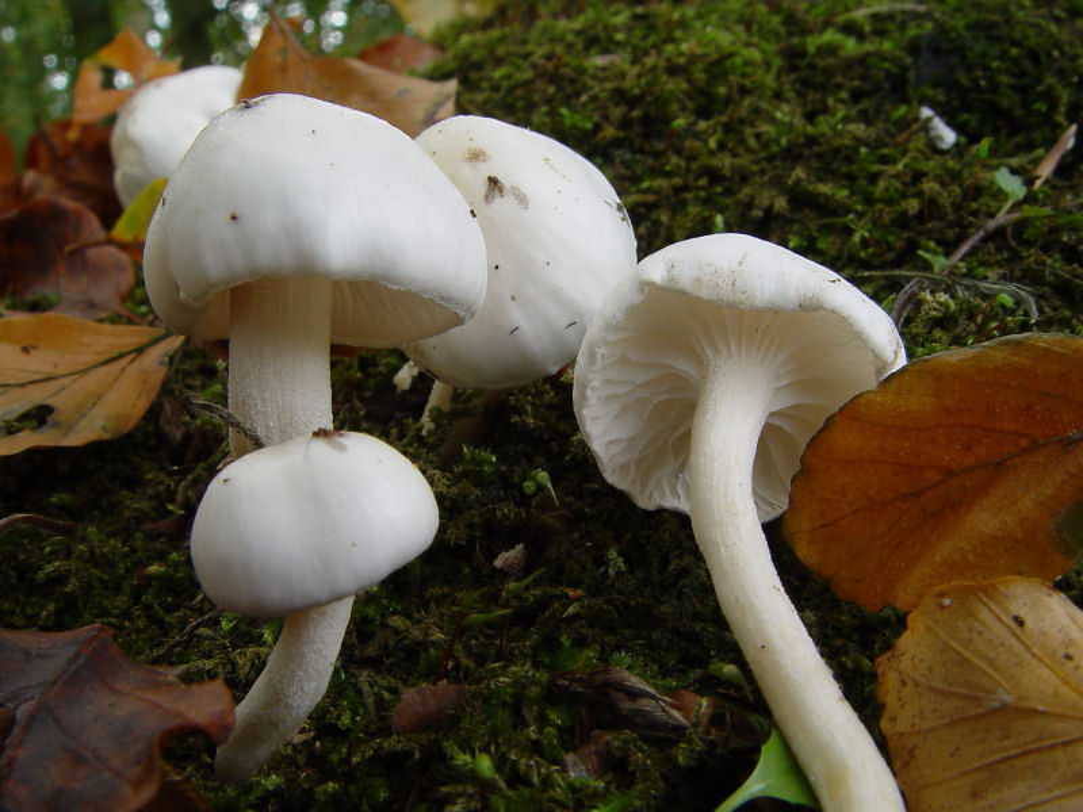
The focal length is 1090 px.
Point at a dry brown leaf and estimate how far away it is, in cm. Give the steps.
Position in the image: (343, 83)
Opposite edges: (248, 58), (454, 110)
Apparent span = √((454 − 248)² + (110 − 58)²) = 212 px
Physical span ≈ 5.1 cm
Depth = focal length × physical span / apparent span = 1090 × 5.1 / 212 = 26.2 cm
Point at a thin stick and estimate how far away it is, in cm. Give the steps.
Position in the image: (219, 416)
Opposite edges: (179, 394), (266, 444)
Apparent span = √((266 − 179)² + (444 − 394)²) = 100 px
Physical span ≈ 1.5 cm
Depth = focal length × physical span / apparent span = 1090 × 1.5 / 100 = 16.4 cm
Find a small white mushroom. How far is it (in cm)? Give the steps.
Position in the image: (302, 562)
Opposite edges: (226, 778), (348, 432)
Apparent span = √((348 − 226)² + (778 − 432)²) = 367 px
Physical span ≈ 4.6 cm
Depth = focal length × physical span / apparent span = 1090 × 4.6 / 367 = 13.7 cm
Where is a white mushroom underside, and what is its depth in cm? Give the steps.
Position in the image: (669, 393)
Opposite edges: (580, 420), (872, 357)
Apparent span = √((872 − 580)² + (420 − 357)²) = 299 px
Physical span ≈ 5.0 cm
Depth = focal length × physical span / apparent span = 1090 × 5.0 / 299 = 18.2 cm
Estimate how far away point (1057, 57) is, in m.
0.258
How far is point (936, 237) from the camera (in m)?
0.234
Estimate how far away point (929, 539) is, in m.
0.160
